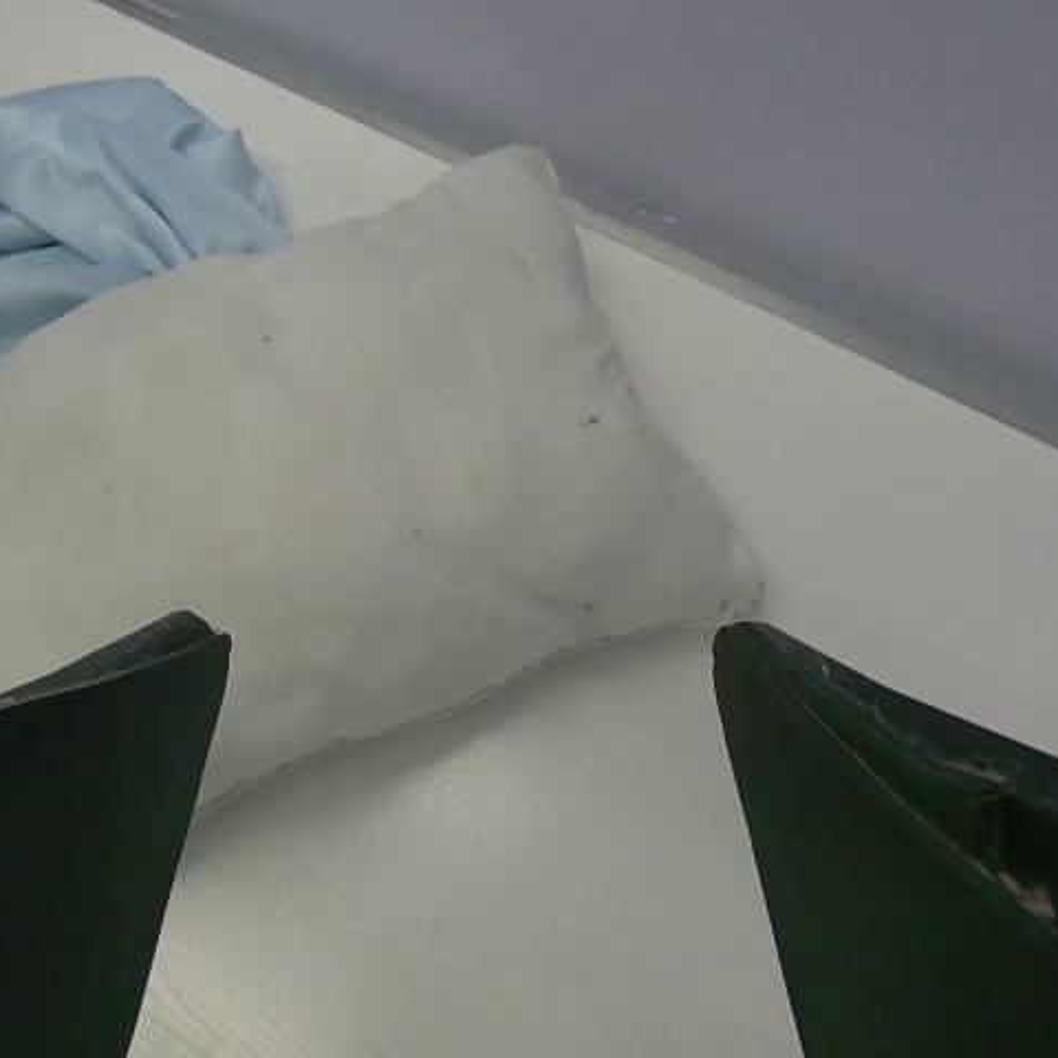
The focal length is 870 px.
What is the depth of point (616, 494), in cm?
45.7
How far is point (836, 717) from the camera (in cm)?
10.0
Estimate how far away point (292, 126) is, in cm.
73.1
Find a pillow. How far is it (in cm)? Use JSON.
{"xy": [366, 446], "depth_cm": 41.2}
